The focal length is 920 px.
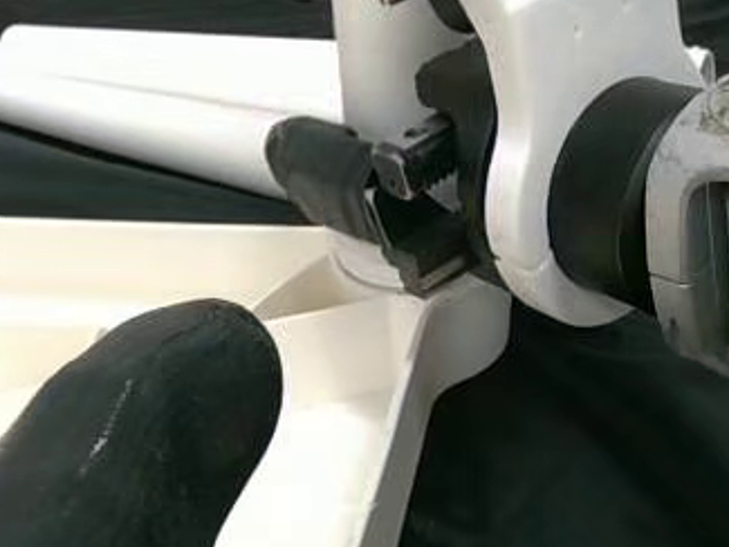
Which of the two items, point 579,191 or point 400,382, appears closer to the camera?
point 579,191

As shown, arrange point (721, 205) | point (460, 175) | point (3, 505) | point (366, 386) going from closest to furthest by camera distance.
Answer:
point (3, 505) < point (721, 205) < point (460, 175) < point (366, 386)

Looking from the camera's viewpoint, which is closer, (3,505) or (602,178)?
(3,505)

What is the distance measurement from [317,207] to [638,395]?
105 millimetres

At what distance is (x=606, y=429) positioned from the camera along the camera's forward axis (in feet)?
0.81

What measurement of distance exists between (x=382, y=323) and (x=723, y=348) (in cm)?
11.1

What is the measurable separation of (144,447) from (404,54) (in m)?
0.16

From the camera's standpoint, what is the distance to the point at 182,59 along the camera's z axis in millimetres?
460

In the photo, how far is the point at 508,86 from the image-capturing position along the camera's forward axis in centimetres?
18.2

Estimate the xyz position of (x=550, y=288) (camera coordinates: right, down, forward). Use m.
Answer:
(0.041, 0.003, 0.199)

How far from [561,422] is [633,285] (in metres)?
0.08

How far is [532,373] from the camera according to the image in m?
0.27

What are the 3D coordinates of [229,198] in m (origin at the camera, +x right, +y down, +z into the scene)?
(-0.054, -0.031, 0.375)

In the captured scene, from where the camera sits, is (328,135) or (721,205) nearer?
(721,205)

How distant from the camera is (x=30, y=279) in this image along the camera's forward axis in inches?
12.04

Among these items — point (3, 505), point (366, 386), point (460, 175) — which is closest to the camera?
point (3, 505)

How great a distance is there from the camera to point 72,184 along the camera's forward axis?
39.2 cm

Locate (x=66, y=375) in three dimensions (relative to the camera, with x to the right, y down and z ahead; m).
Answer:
(-0.026, 0.009, 0.081)

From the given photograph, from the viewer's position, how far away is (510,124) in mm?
186

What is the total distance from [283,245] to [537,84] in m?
0.12

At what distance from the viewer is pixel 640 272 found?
0.18 metres

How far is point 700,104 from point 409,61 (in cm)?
7.8

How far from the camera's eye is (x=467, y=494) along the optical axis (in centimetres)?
24.1
